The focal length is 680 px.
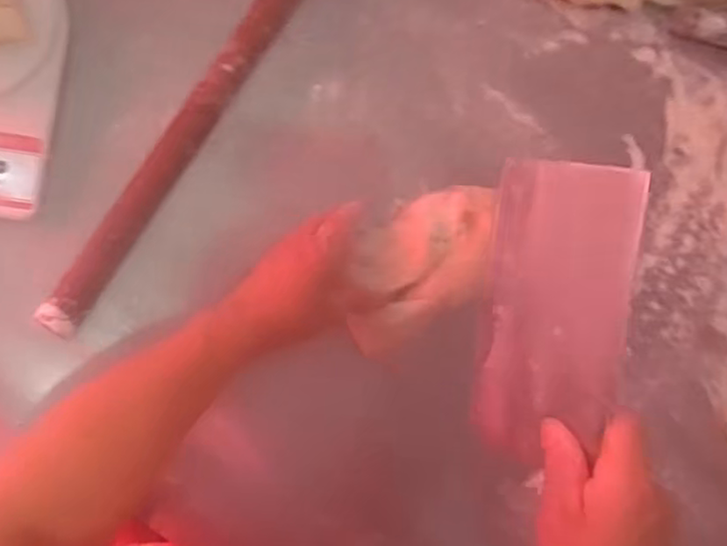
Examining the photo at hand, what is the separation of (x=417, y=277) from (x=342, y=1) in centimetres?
26.2

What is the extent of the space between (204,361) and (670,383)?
0.433m

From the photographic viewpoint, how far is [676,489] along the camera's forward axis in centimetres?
63.0

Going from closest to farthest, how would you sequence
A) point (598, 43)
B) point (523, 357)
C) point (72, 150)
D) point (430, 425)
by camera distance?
point (523, 357)
point (72, 150)
point (430, 425)
point (598, 43)

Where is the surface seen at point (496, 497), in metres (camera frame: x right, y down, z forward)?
(0.096, 0.171, 0.550)

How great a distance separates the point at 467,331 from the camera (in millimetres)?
545

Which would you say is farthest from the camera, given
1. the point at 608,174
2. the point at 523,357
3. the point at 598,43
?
the point at 598,43

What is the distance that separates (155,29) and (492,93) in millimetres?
296

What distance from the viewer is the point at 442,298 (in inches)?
21.14

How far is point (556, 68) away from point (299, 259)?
329 mm

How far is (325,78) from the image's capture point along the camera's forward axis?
23.03 inches

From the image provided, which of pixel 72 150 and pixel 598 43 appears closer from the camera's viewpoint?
pixel 72 150

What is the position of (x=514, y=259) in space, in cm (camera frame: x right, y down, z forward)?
(8.7, -0.8, 43.9)

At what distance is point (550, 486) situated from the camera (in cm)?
40.6

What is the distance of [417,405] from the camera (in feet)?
1.837

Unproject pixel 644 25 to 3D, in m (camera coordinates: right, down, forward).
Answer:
(0.249, -0.228, 0.691)

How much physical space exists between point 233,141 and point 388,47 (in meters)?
0.168

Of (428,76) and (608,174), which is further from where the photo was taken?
(428,76)

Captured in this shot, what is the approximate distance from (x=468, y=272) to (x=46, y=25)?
1.226 feet

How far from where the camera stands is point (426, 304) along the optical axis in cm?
53.6

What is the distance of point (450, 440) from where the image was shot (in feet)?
1.833

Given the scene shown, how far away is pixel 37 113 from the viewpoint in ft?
1.581

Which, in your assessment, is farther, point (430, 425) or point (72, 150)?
point (430, 425)
